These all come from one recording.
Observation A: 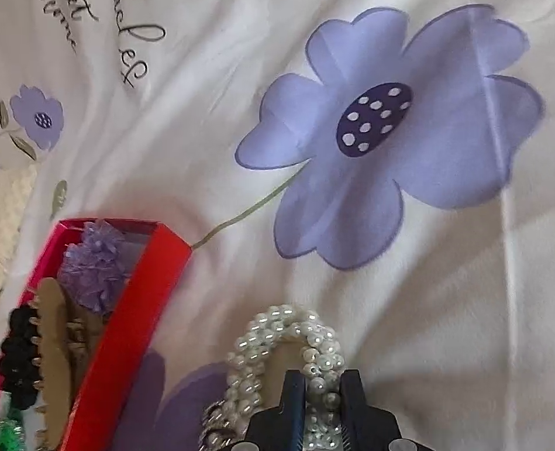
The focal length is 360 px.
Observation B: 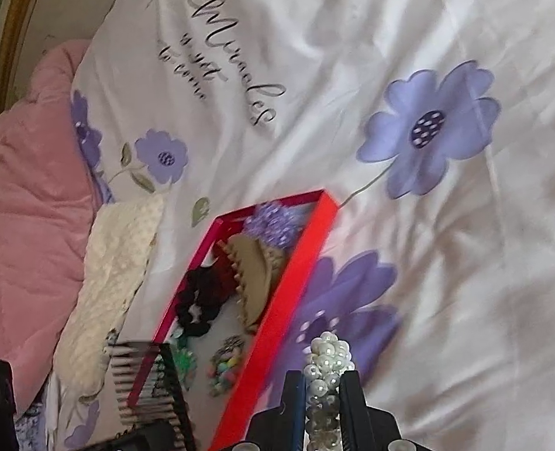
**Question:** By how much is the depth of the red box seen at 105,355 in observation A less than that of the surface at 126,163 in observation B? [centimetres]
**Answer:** 62.5

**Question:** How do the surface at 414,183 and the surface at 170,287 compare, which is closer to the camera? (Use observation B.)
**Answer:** surface at 414,183

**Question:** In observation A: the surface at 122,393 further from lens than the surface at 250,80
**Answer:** No

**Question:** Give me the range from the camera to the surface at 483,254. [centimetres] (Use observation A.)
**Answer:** 10.5

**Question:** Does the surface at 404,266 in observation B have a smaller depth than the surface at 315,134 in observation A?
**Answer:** No

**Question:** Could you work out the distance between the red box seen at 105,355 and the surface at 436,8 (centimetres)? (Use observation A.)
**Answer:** 25.6

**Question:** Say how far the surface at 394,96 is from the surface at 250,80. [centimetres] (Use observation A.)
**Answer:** 10.9

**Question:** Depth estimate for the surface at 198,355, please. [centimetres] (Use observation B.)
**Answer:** 38.4

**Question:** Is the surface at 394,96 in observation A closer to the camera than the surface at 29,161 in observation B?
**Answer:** Yes

